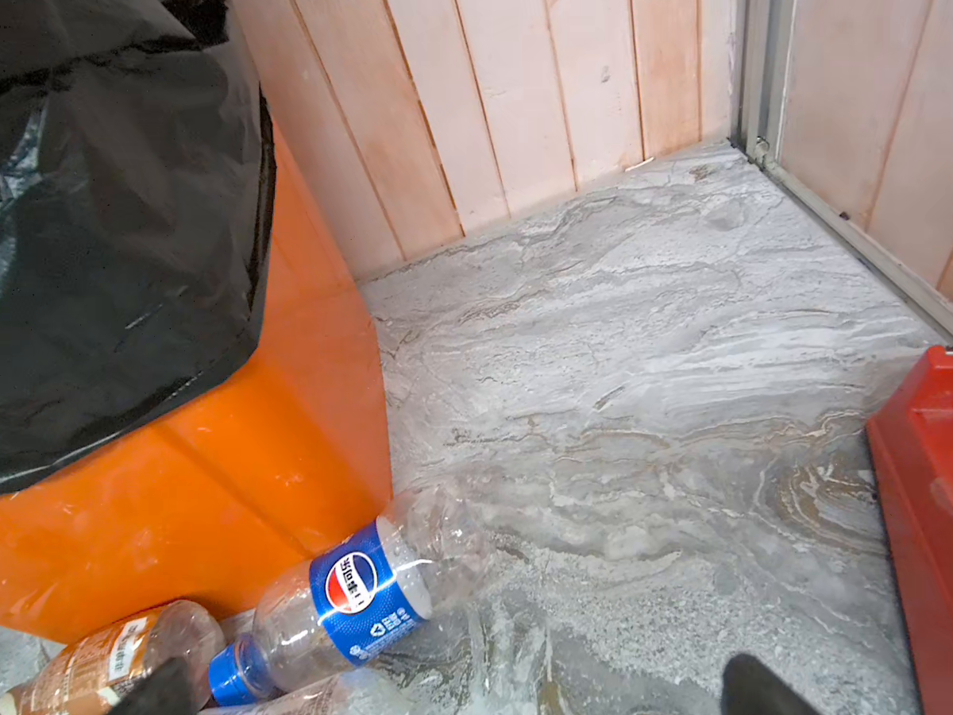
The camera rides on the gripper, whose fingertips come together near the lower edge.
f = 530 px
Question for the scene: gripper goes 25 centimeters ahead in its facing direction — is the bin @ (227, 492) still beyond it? No.
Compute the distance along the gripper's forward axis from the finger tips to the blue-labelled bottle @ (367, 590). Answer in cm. Approx. 12.7 centimeters.
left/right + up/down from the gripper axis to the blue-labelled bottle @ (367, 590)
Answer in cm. 4.0 centimeters left / 11.3 centimeters down.
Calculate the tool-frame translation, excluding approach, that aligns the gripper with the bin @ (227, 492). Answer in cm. 10.4 centimeters left / 6.9 centimeters down.
